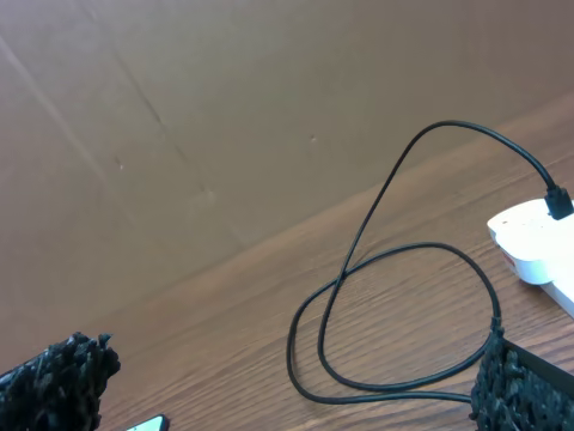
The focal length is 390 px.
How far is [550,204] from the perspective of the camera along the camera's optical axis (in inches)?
10.42

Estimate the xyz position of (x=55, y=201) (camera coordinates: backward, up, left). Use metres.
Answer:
(-0.656, 0.023, 0.388)

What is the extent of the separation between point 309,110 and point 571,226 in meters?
0.394

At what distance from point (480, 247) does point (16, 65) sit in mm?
667

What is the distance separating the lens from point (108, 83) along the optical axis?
1.890ft

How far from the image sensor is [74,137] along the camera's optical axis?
0.611 metres

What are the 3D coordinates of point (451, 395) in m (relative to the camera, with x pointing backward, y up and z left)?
(-0.247, -0.116, -0.106)

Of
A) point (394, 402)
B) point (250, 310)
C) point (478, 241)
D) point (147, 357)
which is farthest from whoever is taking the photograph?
point (147, 357)

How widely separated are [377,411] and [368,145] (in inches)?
15.91

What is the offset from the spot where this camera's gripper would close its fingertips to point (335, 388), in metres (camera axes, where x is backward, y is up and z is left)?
(-0.230, -0.111, -0.039)

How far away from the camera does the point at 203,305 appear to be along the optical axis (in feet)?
1.880

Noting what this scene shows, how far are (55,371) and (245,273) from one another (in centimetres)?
52.1

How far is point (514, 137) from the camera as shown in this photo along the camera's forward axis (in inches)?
20.37

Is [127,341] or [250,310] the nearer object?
[250,310]

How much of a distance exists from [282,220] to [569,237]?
443 mm

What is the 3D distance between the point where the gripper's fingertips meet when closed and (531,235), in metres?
0.256

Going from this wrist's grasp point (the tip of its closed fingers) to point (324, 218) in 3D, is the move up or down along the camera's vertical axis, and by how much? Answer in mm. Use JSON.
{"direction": "up", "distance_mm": 30}

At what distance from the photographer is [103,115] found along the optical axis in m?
0.595

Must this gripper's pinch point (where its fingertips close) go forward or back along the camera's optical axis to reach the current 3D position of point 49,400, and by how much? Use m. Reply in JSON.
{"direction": "back", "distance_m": 0.020}

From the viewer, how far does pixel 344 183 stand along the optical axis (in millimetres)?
623

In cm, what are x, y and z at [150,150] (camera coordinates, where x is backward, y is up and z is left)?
(-61.5, 10.3, 21.5)

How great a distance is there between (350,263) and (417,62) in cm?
30.7

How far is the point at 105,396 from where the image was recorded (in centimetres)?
50.2

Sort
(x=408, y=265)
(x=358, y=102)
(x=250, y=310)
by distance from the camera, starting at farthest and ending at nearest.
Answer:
(x=358, y=102) → (x=250, y=310) → (x=408, y=265)

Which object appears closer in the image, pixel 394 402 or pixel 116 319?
pixel 394 402

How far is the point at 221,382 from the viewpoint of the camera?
40.8cm

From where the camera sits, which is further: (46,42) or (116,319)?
(116,319)
